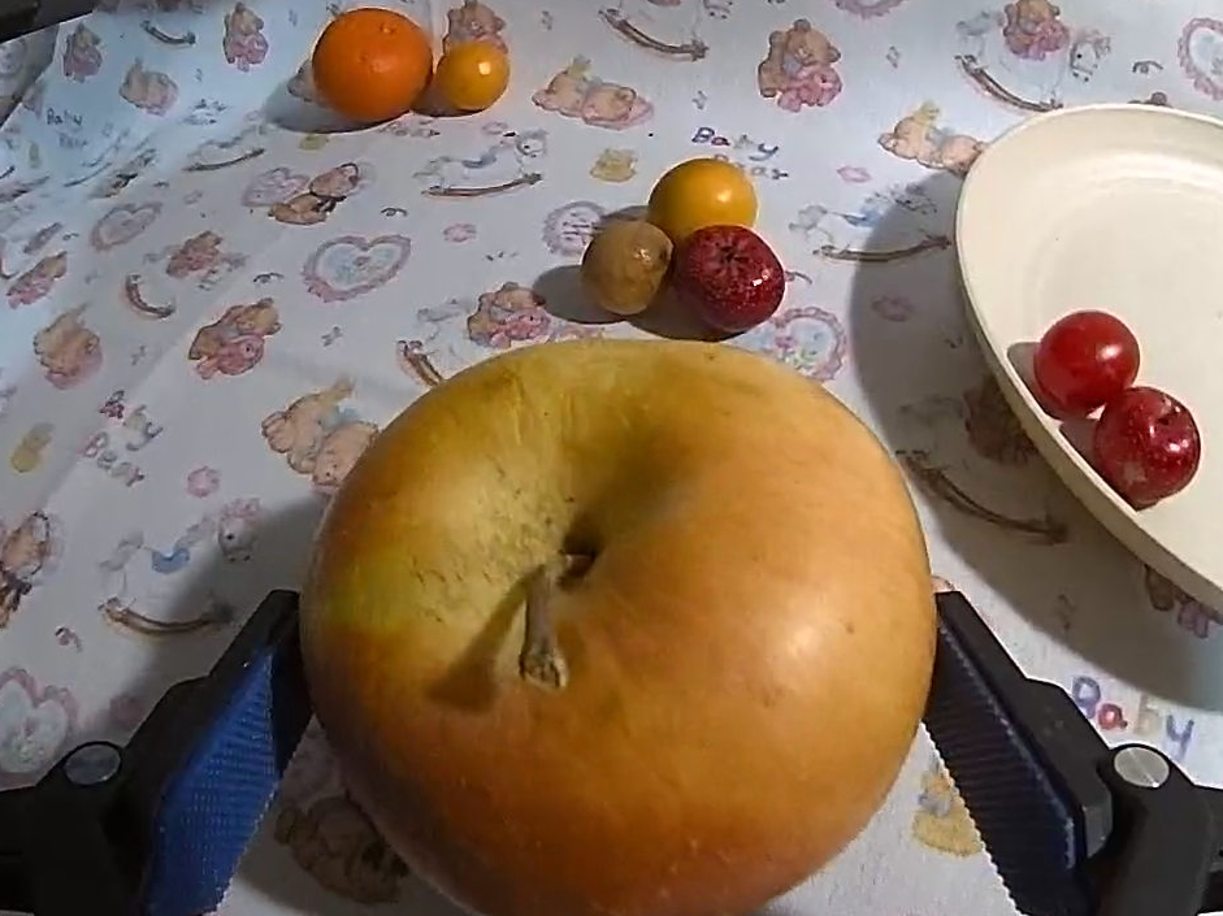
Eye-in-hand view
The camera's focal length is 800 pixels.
Q1. If a visual-servo error is the red fruit at (729, 277)'s pixel position minus the orange at (372, 63)'s, does the x part of that error point right or left?
A. right
B. left
A1. A

Q2. In a left-right flipped copy of this picture, which side would the red fruit at (729, 277) be on relative to the orange at (372, 63), left or right?
A. left
B. right
A2. A

Q3. Would the part of the cream plate at (1204, 231) survive a crop that discards the left half of the image?
A. no
B. yes
A3. B

